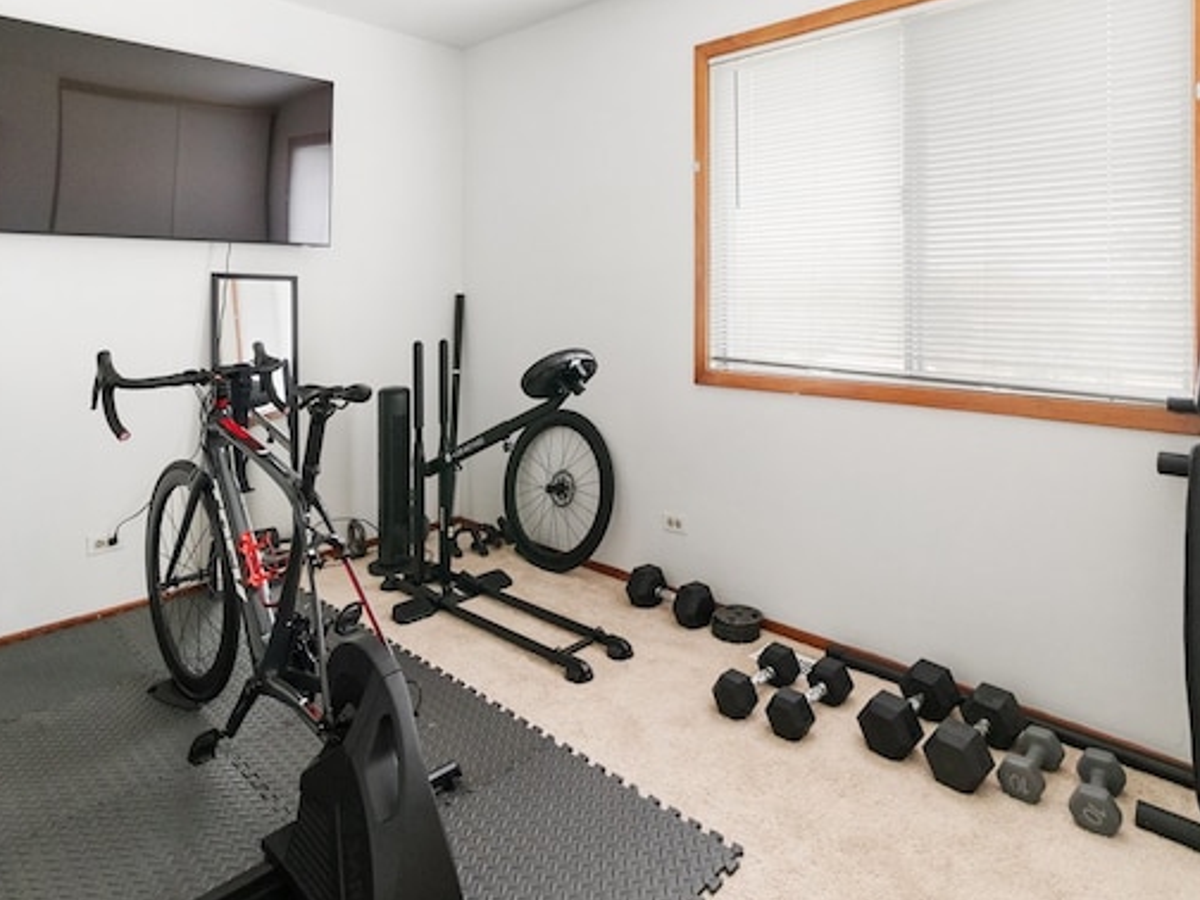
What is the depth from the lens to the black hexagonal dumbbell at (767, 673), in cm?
263.3
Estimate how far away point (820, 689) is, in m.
2.523
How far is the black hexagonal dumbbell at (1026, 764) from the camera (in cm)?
221.9
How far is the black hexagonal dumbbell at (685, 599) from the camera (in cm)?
341.9
